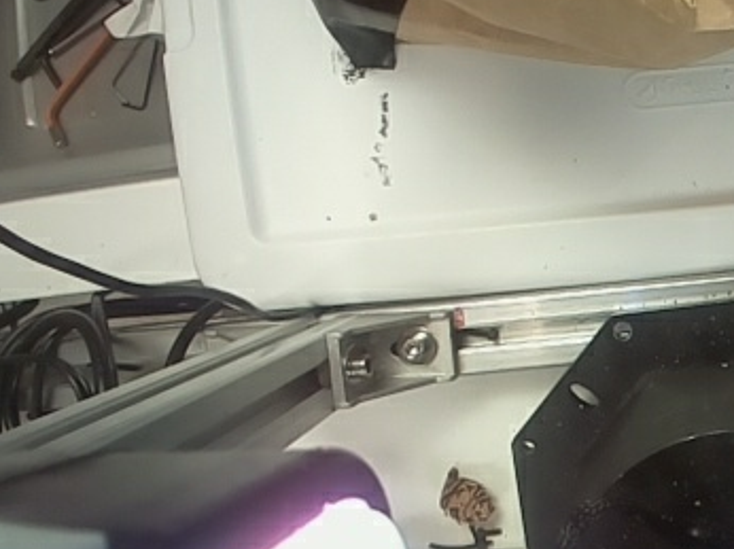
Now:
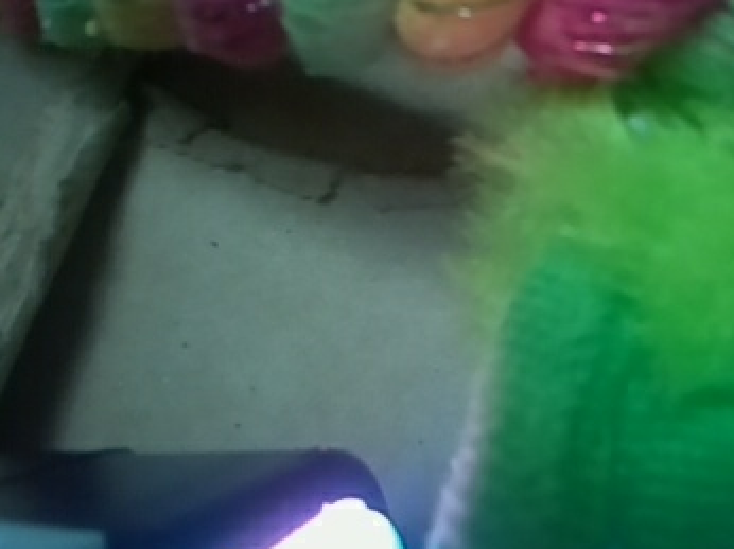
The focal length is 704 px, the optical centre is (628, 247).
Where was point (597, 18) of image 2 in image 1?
out of view
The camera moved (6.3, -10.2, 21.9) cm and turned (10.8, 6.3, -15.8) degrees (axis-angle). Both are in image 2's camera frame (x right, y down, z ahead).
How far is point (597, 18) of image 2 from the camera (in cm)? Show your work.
Same point in image 1: out of view, so can't triangulate
Estimated depth ~ 4.1 cm
